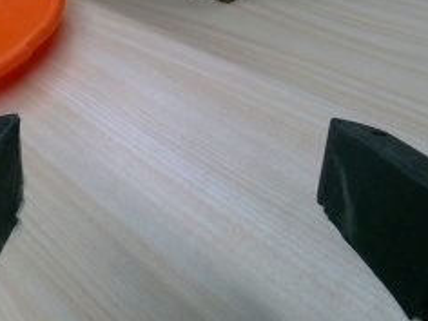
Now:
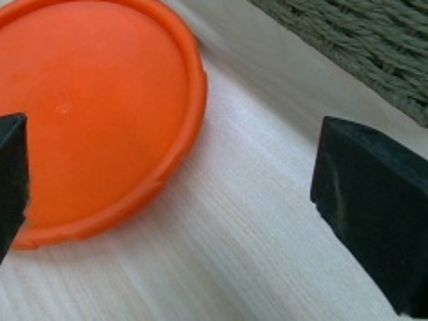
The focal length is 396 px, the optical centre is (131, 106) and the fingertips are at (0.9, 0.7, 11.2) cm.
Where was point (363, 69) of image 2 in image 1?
out of view
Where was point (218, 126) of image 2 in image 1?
[78, 27]
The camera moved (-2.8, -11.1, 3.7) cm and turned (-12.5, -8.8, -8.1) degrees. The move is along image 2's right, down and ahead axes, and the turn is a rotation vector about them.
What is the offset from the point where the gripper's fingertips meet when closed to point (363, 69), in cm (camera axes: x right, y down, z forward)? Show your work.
In image 1: out of view, so can't triangulate
Depth ≈ 18.3 cm
Right of the camera = (x - centre x) · depth / focal length = (363 - 131) · 18.3 / 396 = 10.7 cm
Down from the camera = (y - centre y) · depth / focal length = (69 - 106) · 18.3 / 396 = -1.7 cm
From the fingertips = (right, down, depth) - fingertips = (10.7, -1.7, 18.3) - (0.9, 0.7, 11.2) = (9.8, -2.4, 7.1) cm
Would the fingertips close on that exact spot? no
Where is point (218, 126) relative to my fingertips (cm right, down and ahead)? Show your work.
In image 1: (78, 27)
Lens distortion: small
Corrected for the turn = (78, 27) rotated by (12.5, 8.8, 8.1) degrees = (156, -70)
Parallax in y = -70 - 126 = -196 px
Pixels from centre = -70 - 106 = -176 px
Depth = (focal length · move down - pixels from centre · move ahead) / parallax = (396 · (-11.1) - (-176) · 3.7) / (-196) = (-4395.6 - (-651.2)) / (-196) = -3744.4 / (-196) = 19.1 cm
Right of the camera = (x - centre x) · depth / focal length = (218 - 131) · 19.1 / 396 = 4.2 cm
Down from the camera = (y - centre y) · depth / focal length = (126 - 106) · 19.1 / 396 = 1.0 cm
From the fingertips = (right, down, depth) - fingertips = (4.2, 1.0, 19.1) - (0.9, 0.7, 11.2) = (3.3, 0.3, 7.9) cm
Would the fingertips close on that exact spot? no
